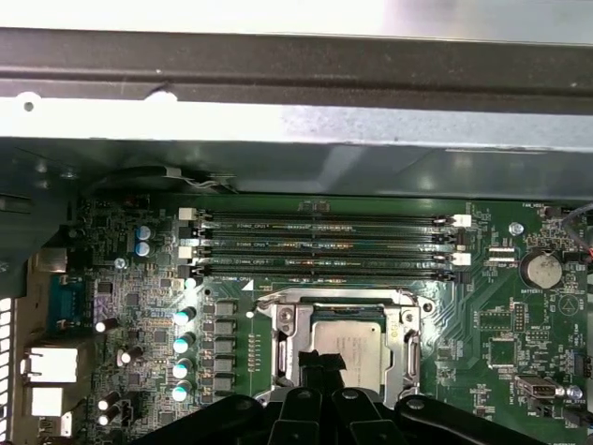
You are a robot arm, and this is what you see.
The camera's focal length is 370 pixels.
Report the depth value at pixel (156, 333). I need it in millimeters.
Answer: Maybe 209 mm.
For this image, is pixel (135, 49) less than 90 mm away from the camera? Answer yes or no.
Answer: yes
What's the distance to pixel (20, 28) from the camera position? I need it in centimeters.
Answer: 6.4 cm or so.
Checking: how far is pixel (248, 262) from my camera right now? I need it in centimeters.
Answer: Close to 21.1 cm.
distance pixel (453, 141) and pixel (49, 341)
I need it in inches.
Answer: That's roughly 8.3 in.
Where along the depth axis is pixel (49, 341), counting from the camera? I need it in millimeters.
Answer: 187 mm, roughly.
